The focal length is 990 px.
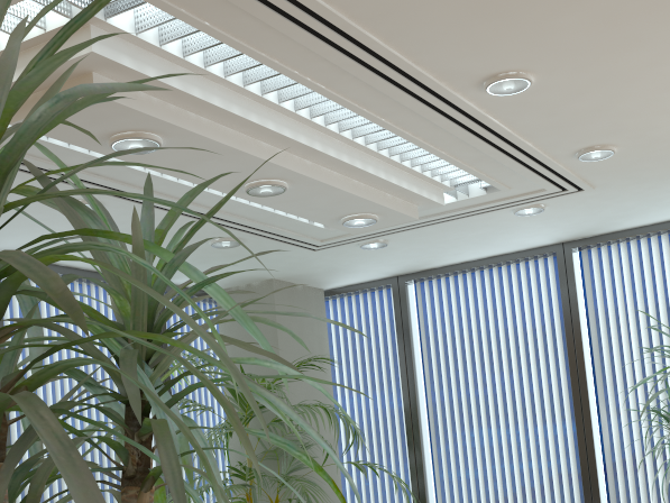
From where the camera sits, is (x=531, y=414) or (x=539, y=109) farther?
(x=531, y=414)

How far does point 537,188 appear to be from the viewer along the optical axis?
6.31 metres

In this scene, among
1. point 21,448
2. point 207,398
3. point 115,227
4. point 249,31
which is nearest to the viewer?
point 21,448

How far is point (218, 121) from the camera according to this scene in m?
4.47

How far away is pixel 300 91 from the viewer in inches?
179

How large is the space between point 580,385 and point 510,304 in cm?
94

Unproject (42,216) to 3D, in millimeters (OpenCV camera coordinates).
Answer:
(-1720, -196, 6014)

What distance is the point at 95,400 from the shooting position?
746 cm

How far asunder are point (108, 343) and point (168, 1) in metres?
2.60

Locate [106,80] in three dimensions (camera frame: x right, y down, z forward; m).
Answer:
(-0.86, -0.64, 3.92)

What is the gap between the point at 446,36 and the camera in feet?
13.3

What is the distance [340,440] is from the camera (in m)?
8.94

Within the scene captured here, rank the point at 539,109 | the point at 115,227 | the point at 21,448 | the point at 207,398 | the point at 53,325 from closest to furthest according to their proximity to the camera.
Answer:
the point at 21,448
the point at 53,325
the point at 115,227
the point at 539,109
the point at 207,398

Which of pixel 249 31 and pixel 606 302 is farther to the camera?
pixel 606 302

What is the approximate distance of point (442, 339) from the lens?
333 inches

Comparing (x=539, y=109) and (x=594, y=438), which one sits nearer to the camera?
(x=539, y=109)

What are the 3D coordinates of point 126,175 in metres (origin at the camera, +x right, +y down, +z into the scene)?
(-1.10, -0.39, 5.41)

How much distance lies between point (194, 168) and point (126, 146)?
520 mm

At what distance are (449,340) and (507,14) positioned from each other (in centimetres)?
487

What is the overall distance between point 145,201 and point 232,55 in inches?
117

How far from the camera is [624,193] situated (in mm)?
6622

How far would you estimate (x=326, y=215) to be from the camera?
19.0 feet

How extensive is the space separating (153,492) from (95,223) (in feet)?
1.12
